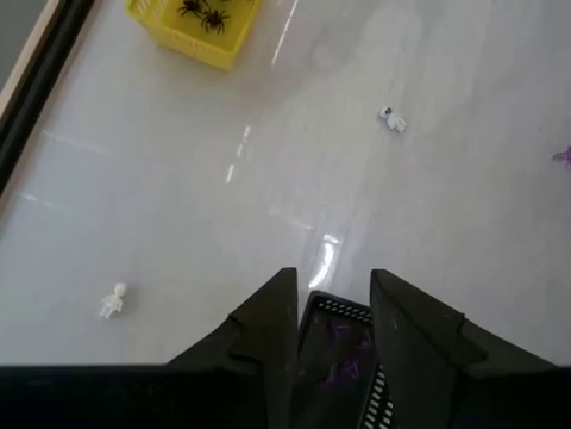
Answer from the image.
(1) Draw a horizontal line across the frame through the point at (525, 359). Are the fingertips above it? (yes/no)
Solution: Yes
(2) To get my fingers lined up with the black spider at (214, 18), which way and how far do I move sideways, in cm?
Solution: 10.8 centimeters to the left
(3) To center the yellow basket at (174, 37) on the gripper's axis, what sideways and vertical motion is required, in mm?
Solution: 134 millimeters to the left, then 93 millimeters up
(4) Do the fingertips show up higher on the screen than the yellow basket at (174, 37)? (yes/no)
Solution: No
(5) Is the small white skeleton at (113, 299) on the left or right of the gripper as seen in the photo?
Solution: Left
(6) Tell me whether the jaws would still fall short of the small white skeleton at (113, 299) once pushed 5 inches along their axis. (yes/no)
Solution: Yes
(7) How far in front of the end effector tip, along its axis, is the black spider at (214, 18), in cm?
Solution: Approx. 37.9 centimeters
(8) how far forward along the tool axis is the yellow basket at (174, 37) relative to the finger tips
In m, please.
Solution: Approx. 0.311 meters
